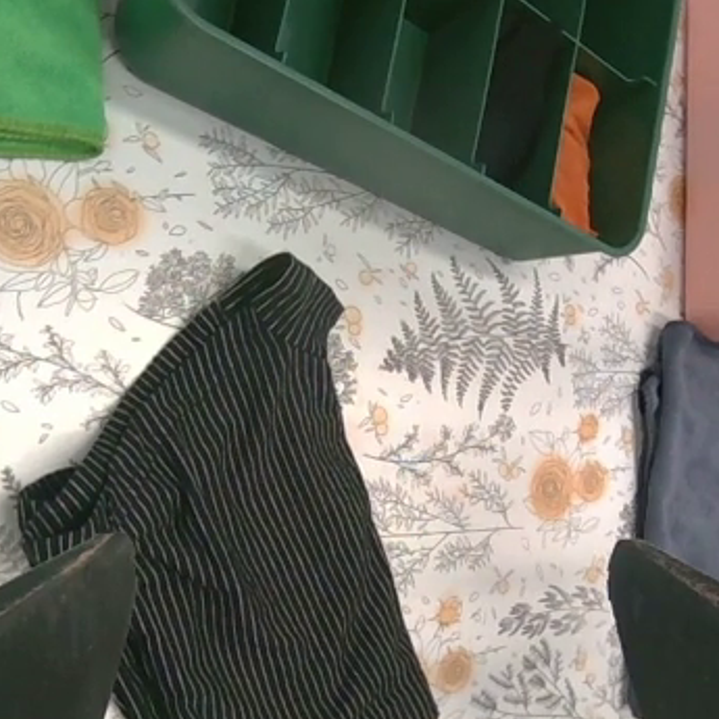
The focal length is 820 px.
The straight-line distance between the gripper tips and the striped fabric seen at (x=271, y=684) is 30 cm.
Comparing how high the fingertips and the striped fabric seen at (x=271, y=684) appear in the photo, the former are higher.
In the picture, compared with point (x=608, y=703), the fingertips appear higher.
